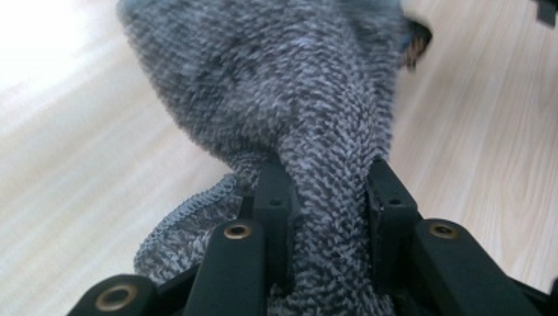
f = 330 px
**What depth would a depth sensor at the camera report for pixel (x=312, y=306)? (in meters) No need to be exact.**
Close to 0.08 metres.

**what depth is pixel (x=158, y=215) at
(in meters) No need to be exact.**
It's roughly 0.17 metres from the lens.

**What is the distance between the camera and pixel (x=351, y=74)? (in meters) No need to be exact.**
Depth: 0.09 metres.

**Pixel (x=555, y=130) and pixel (x=76, y=34): which is further from the camera?**
Pixel (x=555, y=130) is the farther one.

**Pixel (x=372, y=207) and pixel (x=86, y=50): which one is nearer to the camera?**
Pretty sure it's pixel (x=372, y=207).

